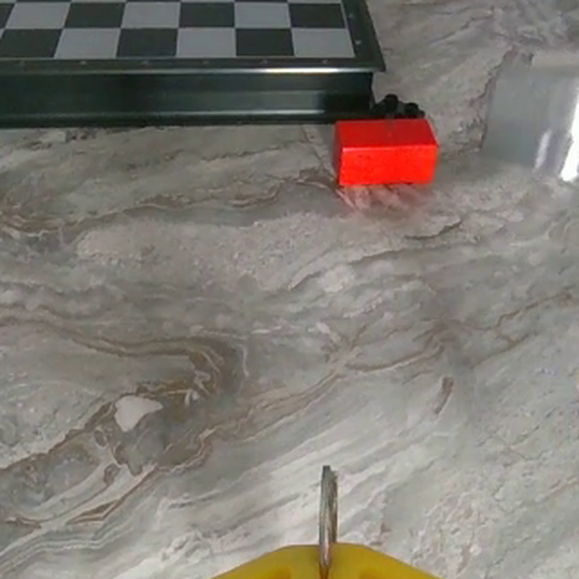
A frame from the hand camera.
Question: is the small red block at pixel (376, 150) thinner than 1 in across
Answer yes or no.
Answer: no

